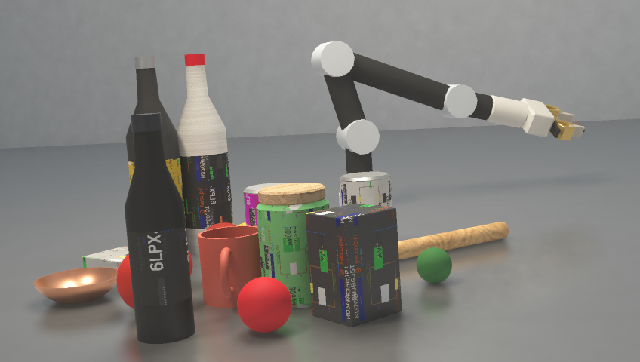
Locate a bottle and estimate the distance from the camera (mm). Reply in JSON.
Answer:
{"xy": [202, 157], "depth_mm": 1236}

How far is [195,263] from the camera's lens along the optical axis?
119.6cm

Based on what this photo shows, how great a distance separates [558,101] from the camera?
3300 mm

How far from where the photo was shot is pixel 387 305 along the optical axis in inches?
34.62

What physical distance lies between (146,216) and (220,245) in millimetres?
142

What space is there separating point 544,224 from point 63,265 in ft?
2.44

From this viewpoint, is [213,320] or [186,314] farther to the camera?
[213,320]

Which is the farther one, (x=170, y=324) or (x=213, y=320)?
(x=213, y=320)

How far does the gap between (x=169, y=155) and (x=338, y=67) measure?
1.374 ft

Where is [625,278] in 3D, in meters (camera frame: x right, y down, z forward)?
(0.355, 0.114, 0.963)

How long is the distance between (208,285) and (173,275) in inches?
5.15

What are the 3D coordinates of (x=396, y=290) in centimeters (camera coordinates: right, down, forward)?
(8.2, 11.7, 88.7)

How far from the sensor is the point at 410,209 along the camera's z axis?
1530mm

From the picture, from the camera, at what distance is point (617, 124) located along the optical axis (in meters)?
3.05

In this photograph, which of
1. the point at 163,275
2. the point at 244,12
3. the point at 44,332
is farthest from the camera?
the point at 244,12

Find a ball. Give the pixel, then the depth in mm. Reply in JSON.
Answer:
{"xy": [264, 305], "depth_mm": 824}

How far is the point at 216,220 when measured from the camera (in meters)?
1.25

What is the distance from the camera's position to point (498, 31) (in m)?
3.32

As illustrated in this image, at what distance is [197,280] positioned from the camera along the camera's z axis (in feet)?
3.60
